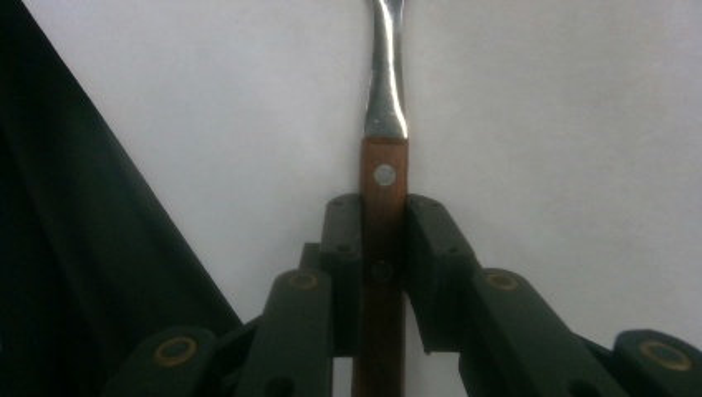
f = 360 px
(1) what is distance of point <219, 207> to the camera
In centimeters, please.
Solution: approx. 11.2 cm
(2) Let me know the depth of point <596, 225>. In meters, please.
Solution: approx. 0.109 m
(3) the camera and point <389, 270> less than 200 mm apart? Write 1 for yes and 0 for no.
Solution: 1
